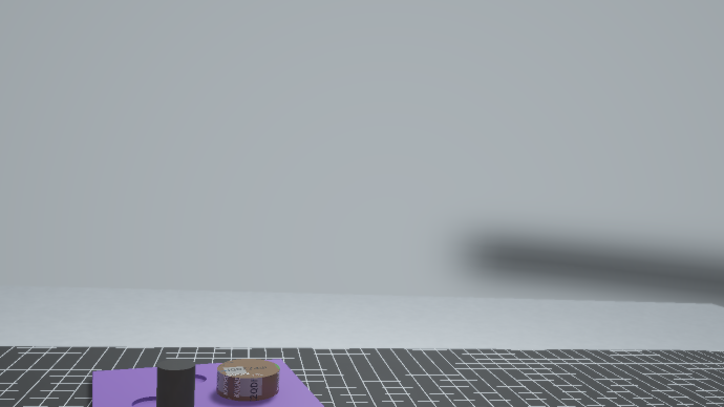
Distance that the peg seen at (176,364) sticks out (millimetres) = 45 mm
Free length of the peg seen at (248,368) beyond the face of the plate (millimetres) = 20 mm
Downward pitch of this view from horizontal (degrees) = 3°
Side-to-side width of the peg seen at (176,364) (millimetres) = 28 mm
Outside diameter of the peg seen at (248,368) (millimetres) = 55 mm
